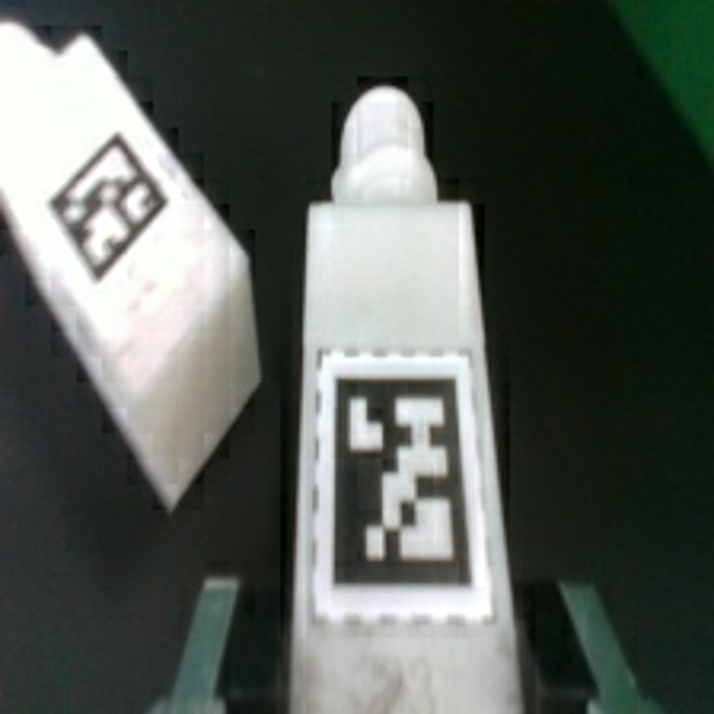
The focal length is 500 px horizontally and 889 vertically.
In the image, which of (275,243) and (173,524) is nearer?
(173,524)

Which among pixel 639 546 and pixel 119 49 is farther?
pixel 119 49

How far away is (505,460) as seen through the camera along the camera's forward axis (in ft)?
0.452

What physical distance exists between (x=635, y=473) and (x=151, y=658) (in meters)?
0.128

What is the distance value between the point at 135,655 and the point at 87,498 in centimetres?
2.7

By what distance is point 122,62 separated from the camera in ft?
0.581

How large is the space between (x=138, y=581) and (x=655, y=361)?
0.148 meters

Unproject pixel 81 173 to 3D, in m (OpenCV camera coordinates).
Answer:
(-0.067, -0.024, 0.121)

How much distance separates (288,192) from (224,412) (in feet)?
0.167

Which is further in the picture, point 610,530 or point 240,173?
point 240,173

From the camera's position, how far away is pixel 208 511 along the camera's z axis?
128mm

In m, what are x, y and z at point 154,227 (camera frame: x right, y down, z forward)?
(-0.048, -0.016, 0.117)

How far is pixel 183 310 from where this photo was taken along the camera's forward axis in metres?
0.111

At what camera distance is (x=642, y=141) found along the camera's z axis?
0.181 metres

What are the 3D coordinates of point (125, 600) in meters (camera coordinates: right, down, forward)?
(-0.056, 0.033, 0.120)

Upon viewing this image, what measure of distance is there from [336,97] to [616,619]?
0.126 meters

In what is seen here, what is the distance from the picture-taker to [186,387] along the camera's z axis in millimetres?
115

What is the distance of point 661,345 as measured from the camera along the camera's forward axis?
154mm

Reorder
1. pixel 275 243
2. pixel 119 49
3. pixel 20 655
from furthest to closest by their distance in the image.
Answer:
pixel 119 49
pixel 275 243
pixel 20 655

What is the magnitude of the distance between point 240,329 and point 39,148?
5.4 centimetres

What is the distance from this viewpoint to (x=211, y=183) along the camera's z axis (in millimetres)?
162

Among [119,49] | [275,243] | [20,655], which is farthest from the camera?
[119,49]

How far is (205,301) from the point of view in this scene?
0.112 metres
